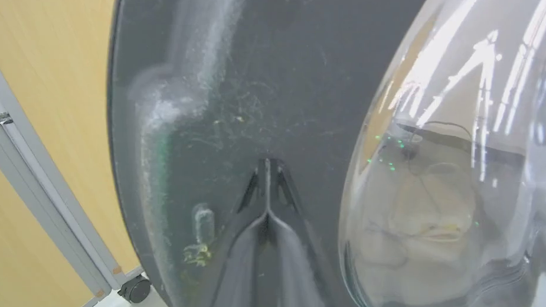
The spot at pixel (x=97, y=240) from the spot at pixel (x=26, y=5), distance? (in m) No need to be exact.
about 0.51 m
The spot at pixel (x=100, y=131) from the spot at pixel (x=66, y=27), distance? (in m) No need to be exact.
about 0.20 m
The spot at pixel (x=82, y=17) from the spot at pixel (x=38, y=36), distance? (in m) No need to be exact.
about 0.08 m
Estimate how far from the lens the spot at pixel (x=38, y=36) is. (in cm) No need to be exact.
about 47 cm
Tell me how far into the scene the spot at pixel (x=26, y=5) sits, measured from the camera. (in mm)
about 448 mm
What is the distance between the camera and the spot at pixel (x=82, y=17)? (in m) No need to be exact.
about 0.50 m
